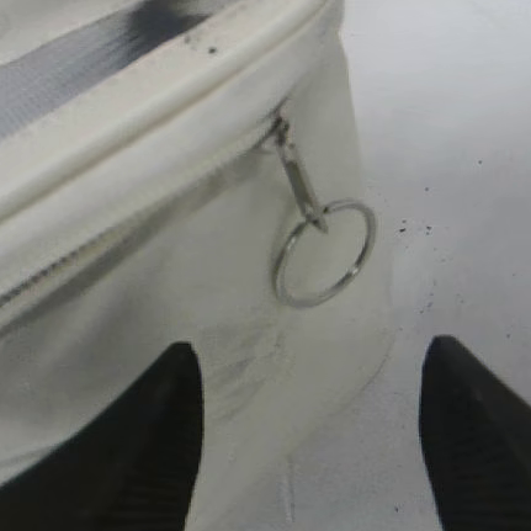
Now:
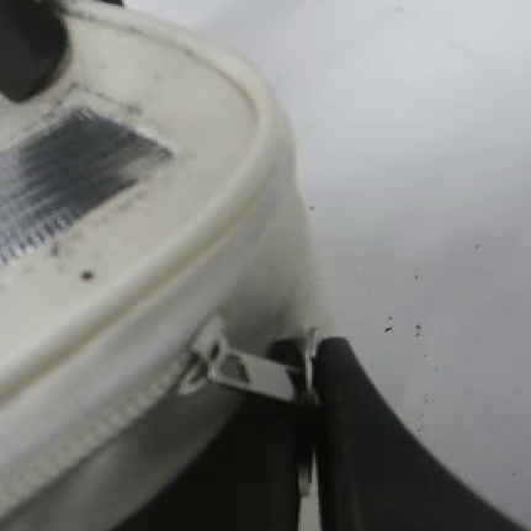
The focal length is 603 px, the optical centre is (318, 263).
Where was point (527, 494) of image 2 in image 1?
[522, 353]
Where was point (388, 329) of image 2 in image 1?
[402, 230]
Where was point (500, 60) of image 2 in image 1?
[502, 6]
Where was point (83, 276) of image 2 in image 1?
[209, 51]
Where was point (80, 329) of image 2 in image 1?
[211, 79]
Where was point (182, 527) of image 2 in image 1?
on the gripper
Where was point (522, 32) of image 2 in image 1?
out of view
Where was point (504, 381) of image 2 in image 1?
[503, 267]
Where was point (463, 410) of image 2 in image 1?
[468, 291]
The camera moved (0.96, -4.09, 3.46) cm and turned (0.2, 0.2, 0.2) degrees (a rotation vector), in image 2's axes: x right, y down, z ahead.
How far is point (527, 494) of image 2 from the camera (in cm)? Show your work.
Same point in image 1: (522, 353)
Lens distortion: small
With the camera's turn undone = (522, 353) rotated by (-0.2, -0.2, -0.2) degrees = (520, 354)
Shift in y = 354 − 494 = -140 px
Pixels from centre = 354 − 263 = 91 px
Depth = (focal length × move down − pixels from centre × move ahead) / shift = (603 × (-4.09) − 91 × 3.46) / (-140) = (-2466.27 − 314.86) / (-140) = -2781.13 / (-140) = 19.9 cm
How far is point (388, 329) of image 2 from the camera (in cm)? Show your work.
Same point in image 1: (402, 230)
Lens distortion: small
With the camera's turn undone = (402, 230) rotated by (-0.2, -0.2, -0.2) degrees = (400, 232)
Shift in y = 232 − 329 = -97 px
Pixels from centre = 232 − 263 = -31 px
Depth = (focal length × move down − pixels from centre × move ahead) / shift = (603 × (-4.09) − (-31) × 3.46) / (-97) = (-2466.27 − (-107.26)) / (-97) = -2359.01 / (-97) = 24.3 cm
